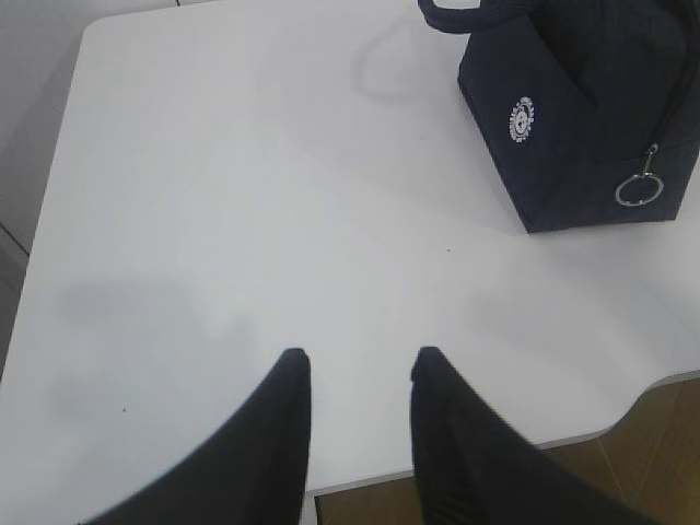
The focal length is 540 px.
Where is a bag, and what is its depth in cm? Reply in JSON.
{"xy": [580, 88], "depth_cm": 36.2}
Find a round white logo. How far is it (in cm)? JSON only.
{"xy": [521, 119], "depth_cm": 43.8}
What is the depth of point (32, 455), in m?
0.36
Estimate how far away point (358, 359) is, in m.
0.39
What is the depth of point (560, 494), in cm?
6.6
